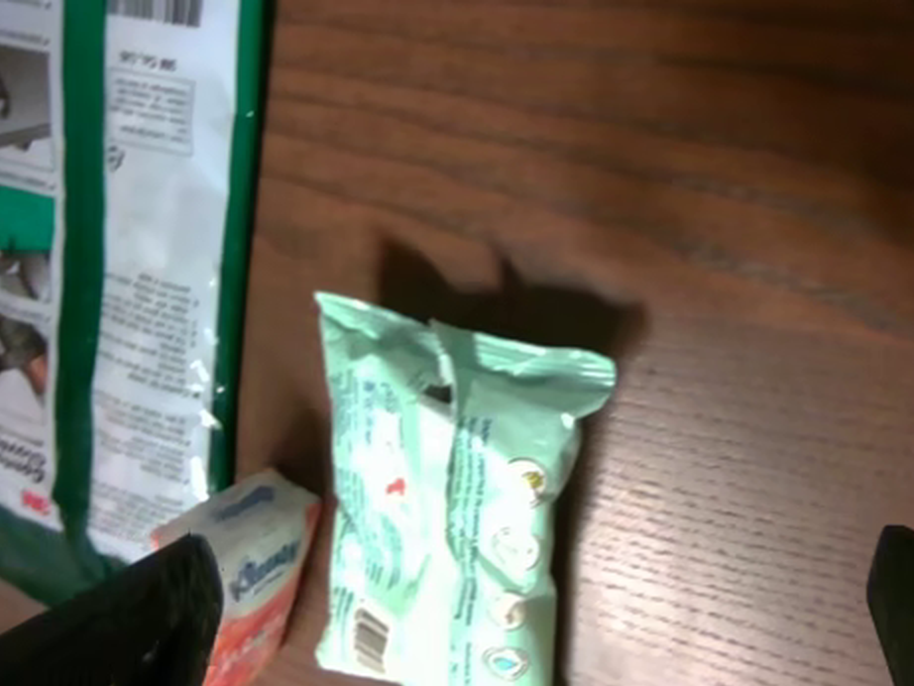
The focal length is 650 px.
The side of the gripper that the pale green pouch near x=451, y=518 is on is the left.
The camera sees the pale green pouch near x=451, y=518 at a depth of six inches.
